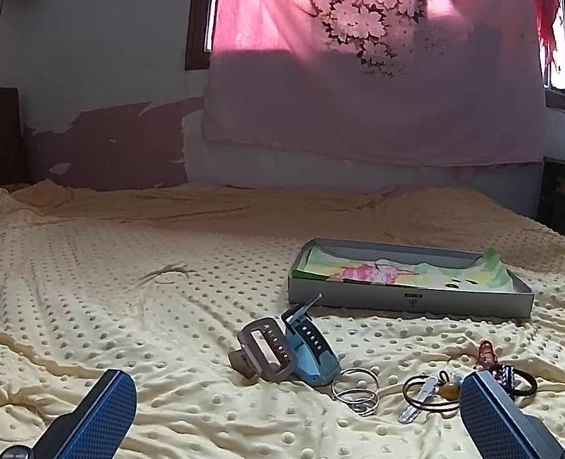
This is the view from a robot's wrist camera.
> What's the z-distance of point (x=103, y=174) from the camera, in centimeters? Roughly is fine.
156
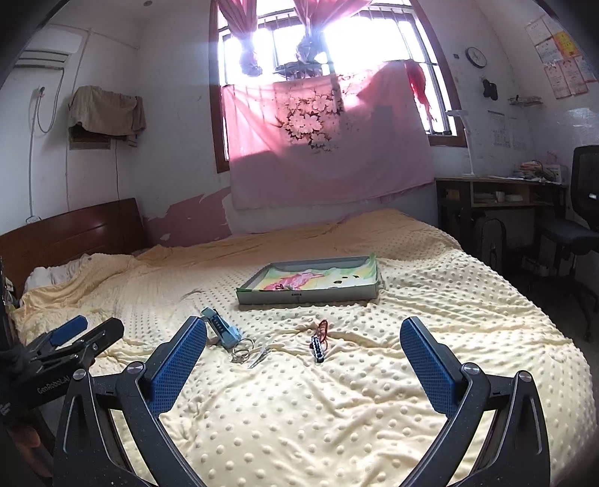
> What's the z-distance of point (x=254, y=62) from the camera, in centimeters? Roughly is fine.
123
